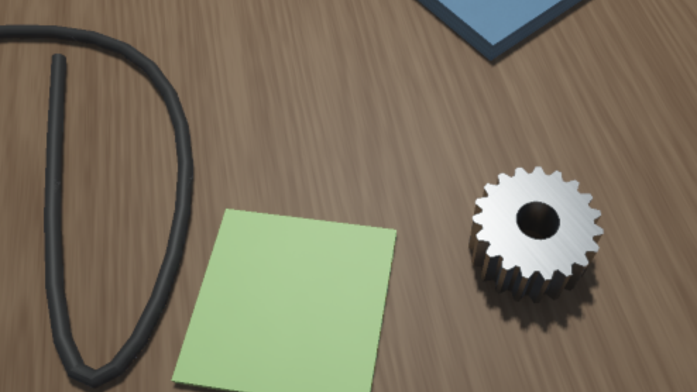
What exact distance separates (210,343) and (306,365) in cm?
3.1

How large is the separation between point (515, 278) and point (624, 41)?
122mm

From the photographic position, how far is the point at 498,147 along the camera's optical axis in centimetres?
23.4

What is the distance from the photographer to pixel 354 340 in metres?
0.199

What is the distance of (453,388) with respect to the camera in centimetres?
19.2

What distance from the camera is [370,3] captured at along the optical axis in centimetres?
27.7

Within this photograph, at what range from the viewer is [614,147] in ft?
0.755

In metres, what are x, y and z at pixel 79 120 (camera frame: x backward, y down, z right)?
(-0.256, -0.029, -0.105)

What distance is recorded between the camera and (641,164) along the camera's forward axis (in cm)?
22.6

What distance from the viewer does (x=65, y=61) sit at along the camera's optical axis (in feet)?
0.883

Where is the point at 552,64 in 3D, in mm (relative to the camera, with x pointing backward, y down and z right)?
(-252, -53, 82)

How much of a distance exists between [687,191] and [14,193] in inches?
9.52

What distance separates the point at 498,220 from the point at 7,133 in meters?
0.191

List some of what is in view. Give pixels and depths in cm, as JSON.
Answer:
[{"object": "tile", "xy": [289, 309], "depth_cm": 20.6}, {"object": "gear", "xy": [541, 216], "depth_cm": 20.6}]

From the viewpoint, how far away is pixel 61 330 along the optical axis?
0.207 meters
